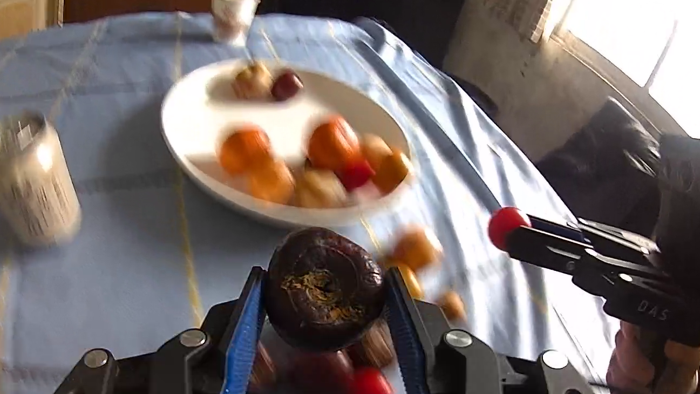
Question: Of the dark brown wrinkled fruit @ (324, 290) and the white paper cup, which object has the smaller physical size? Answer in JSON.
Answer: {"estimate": "dark brown wrinkled fruit"}

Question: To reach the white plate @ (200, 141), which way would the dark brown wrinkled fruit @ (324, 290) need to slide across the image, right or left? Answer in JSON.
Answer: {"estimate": "left"}

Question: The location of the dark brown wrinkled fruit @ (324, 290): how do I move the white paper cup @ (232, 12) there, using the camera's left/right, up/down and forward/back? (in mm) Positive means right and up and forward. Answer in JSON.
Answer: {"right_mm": 142, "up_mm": -313, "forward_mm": -335}

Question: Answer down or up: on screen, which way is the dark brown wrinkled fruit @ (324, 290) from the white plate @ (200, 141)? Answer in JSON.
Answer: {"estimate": "down"}

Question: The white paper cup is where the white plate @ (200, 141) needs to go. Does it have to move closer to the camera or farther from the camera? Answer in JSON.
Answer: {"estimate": "farther"}

